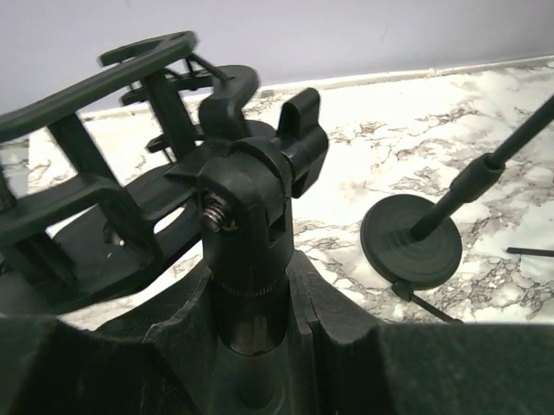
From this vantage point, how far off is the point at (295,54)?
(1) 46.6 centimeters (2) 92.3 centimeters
(1) 46.6 centimeters
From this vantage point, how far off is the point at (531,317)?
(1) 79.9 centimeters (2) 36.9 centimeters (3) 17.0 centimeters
(2) 36.9 centimeters
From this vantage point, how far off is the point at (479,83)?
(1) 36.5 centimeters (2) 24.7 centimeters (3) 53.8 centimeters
(3) 53.8 centimeters
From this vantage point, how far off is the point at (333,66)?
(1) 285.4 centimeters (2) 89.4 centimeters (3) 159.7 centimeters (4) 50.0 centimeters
(4) 50.0 centimeters
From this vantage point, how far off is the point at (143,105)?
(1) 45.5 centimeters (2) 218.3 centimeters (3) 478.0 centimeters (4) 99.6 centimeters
(1) 45.5 centimeters
